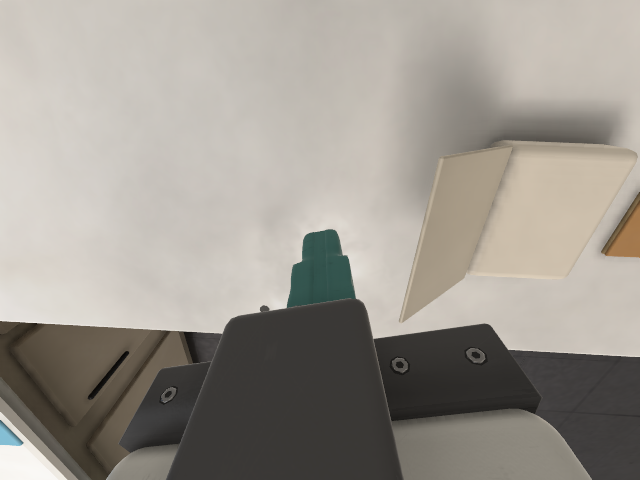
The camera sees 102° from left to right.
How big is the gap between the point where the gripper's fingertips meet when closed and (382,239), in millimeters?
219

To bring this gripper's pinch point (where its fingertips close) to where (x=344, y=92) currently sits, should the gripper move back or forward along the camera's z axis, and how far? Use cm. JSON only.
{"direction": "forward", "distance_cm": 11.9}

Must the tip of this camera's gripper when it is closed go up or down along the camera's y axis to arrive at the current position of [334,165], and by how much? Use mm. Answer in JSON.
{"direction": "up", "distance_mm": 97}

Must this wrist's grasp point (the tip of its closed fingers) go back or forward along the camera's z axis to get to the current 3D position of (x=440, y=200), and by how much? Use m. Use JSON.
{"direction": "forward", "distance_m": 0.042}

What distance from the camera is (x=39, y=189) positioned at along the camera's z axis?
345mm

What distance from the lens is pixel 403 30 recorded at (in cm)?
25.1

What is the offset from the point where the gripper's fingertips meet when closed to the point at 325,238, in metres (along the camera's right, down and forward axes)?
(0.000, -0.007, -0.017)

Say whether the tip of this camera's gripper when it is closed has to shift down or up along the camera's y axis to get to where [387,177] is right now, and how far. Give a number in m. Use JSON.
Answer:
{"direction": "up", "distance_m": 0.083}

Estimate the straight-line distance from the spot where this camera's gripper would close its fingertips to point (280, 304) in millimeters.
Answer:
292

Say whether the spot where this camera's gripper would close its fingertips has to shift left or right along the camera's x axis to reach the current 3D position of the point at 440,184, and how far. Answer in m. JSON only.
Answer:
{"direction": "right", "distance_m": 0.086}

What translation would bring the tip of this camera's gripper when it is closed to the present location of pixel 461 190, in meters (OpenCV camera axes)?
(0.116, -0.048, 0.058)

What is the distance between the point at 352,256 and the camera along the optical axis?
1.230 ft

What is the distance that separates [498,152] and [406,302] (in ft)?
0.522

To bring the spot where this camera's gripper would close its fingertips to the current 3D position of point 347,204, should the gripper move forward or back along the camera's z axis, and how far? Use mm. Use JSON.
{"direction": "forward", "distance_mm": 179}

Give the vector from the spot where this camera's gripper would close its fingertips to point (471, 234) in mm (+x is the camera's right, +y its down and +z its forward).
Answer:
(159, -12, 117)

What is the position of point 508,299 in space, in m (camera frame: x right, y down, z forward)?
(0.293, 0.092, 0.401)

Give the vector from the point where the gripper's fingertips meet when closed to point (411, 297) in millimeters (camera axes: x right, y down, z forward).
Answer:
(83, 48, 84)

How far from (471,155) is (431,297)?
0.148 metres

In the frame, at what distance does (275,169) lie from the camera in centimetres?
31.9

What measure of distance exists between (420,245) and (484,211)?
0.375 ft
